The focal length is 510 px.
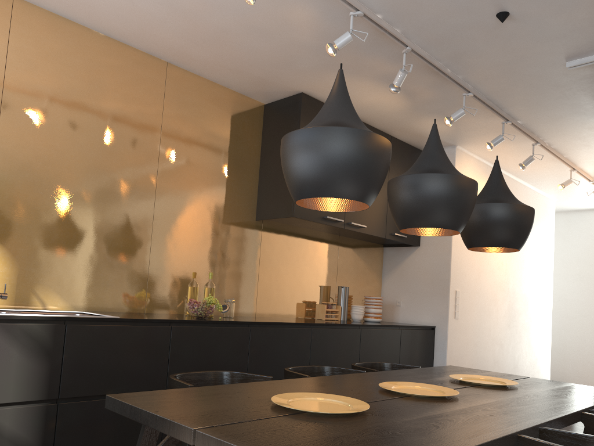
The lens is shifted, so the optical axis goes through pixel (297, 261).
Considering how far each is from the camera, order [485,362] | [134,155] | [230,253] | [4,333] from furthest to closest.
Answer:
[485,362] > [230,253] > [134,155] > [4,333]

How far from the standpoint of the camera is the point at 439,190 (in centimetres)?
220

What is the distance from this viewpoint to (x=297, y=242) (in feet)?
16.0

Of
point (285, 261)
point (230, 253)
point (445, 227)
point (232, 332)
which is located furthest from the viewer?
point (285, 261)

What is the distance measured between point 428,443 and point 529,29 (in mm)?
2759

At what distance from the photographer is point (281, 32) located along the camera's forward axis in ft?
11.0

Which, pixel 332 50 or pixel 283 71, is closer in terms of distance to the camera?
pixel 332 50

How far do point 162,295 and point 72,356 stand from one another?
1.20 meters

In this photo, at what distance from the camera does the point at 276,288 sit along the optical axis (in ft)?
15.4

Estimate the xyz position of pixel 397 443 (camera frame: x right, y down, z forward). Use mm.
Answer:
(277, 502, 1414)

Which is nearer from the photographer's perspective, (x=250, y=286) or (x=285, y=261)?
(x=250, y=286)

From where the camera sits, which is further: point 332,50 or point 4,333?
point 332,50

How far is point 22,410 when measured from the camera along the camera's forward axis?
2.51 metres

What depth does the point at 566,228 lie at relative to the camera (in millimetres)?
8307

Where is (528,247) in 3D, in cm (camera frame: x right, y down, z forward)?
(306, -18, 680)

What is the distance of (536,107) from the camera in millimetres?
4278

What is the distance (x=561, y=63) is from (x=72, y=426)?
381cm

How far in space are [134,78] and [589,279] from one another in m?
7.33

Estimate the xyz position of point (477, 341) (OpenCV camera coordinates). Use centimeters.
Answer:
(202, 89, 573)

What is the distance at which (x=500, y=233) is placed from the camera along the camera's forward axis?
2.72 metres

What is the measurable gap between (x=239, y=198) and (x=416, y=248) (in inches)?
86.6

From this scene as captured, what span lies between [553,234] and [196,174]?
18.6 ft

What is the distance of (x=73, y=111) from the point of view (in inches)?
134
